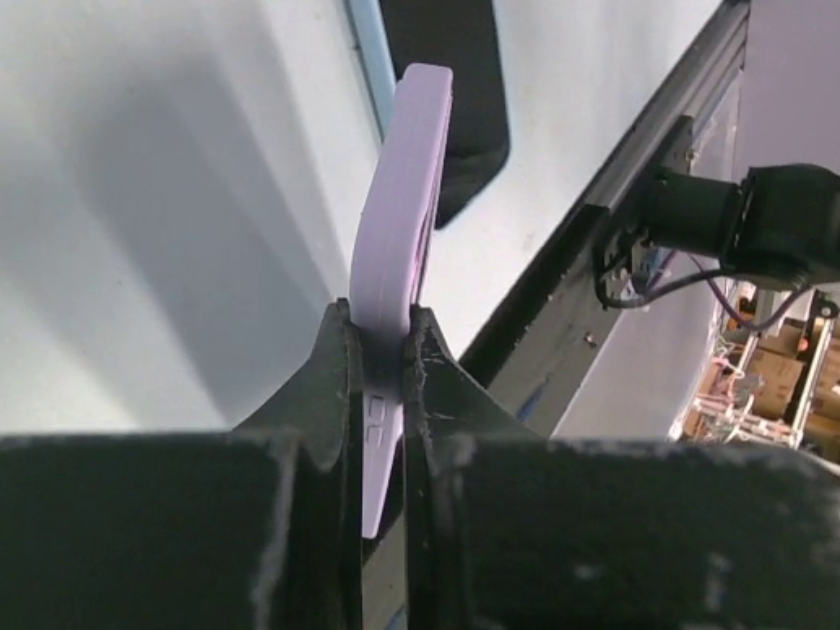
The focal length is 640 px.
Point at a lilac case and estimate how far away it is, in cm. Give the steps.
Location: (397, 220)
Edge pixels: (350, 293), (412, 303)
Size in pixels = √((412 − 350)² + (303 − 293)²) = 63 px
Actual size ≈ 1.2 cm
Distance from the camera = focal length × actual size / size in pixels = 640 × 1.2 / 63 = 12.2 cm
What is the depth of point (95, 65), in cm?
15.9
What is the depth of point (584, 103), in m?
0.399
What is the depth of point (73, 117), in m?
0.157
